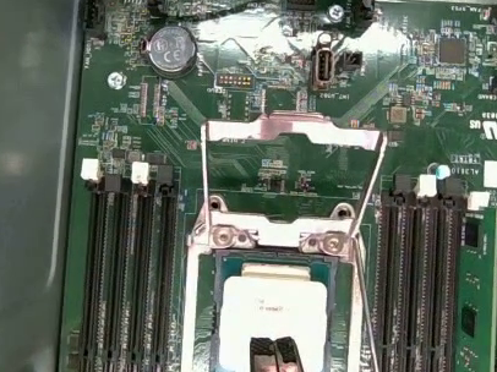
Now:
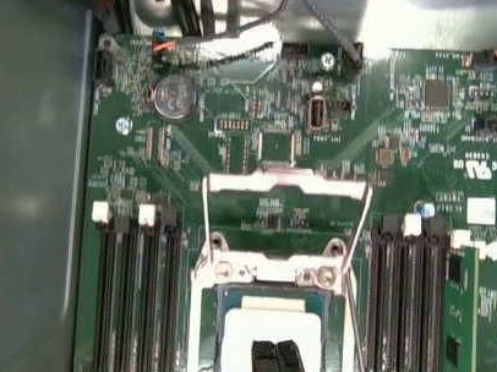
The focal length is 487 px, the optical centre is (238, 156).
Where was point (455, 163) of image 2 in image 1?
[472, 123]
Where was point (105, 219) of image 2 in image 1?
[95, 178]
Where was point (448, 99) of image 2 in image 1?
[465, 55]
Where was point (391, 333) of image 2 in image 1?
[401, 304]
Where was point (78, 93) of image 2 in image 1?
[68, 45]
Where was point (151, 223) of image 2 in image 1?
[145, 182]
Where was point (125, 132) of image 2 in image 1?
[118, 87]
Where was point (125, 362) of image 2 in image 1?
[116, 334]
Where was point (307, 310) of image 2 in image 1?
[313, 278]
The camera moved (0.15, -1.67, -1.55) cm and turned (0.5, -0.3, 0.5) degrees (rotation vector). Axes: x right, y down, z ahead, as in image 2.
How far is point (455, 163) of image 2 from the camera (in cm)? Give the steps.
In image 1: (472, 123)
Lens distortion: small
With the camera's turn undone = (472, 123) rotated by (-0.5, 0.3, -0.5) degrees = (475, 125)
Shift in y = 125 - 163 = -38 px
Pixels from centre = 125 - 156 = -31 px
Depth = (focal length * move down - pixels from centre * move ahead) / shift = (487 * (-1.67) - (-31) * (-1.55)) / (-38) = (-813.29 - 48.05) / (-38) = -861.34 / (-38) = 22.7 cm
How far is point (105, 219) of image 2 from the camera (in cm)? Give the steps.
In image 1: (95, 178)
Lens distortion: small
With the camera's turn undone = (95, 178) rotated by (-0.5, 0.3, -0.5) degrees = (98, 183)
Shift in y = 183 - 219 = -36 px
Pixels from centre = 183 - 156 = 27 px
Depth = (focal length * move down - pixels from centre * move ahead) / shift = (487 * (-1.67) - 27 * (-1.55)) / (-36) = (-813.29 - (-41.85)) / (-36) = -771.44 / (-36) = 21.4 cm
